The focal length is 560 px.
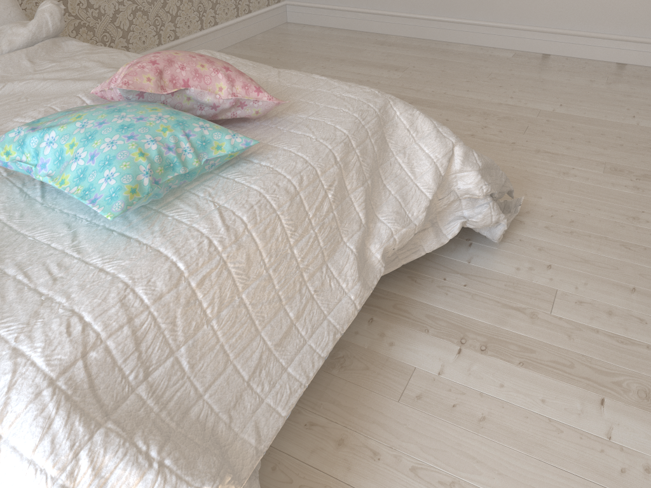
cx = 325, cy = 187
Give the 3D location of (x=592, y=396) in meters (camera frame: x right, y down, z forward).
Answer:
(0.60, 0.47, 1.25)

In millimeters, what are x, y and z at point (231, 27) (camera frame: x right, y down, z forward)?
(-617, -1053, 3691)

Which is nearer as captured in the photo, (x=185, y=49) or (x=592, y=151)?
(x=592, y=151)

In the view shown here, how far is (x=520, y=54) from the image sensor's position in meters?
3.48

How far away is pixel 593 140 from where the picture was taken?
7.85 ft

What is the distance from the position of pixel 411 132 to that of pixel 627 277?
2.50 ft

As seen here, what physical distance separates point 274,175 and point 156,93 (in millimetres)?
298

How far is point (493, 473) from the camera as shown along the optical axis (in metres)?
1.10

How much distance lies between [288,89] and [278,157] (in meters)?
0.40

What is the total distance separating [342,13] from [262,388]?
3.46 metres

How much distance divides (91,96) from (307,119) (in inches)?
21.9

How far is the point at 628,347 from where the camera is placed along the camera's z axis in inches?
54.2

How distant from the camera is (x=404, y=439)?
45.8 inches

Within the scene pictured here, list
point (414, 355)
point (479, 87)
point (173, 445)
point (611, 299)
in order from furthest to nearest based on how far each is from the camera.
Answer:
point (479, 87), point (611, 299), point (414, 355), point (173, 445)

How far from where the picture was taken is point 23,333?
741 millimetres

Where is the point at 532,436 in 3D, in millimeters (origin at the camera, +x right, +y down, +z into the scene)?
(431, 518, 1168)

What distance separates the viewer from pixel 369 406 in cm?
124

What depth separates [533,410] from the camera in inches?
48.2

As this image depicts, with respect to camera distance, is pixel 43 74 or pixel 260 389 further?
pixel 43 74

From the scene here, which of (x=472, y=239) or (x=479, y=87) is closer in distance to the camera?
(x=472, y=239)

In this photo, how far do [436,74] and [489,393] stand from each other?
2.21m

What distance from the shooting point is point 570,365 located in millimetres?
1329

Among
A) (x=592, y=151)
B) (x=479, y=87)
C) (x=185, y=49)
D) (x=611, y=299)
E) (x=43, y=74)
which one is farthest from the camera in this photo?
(x=185, y=49)
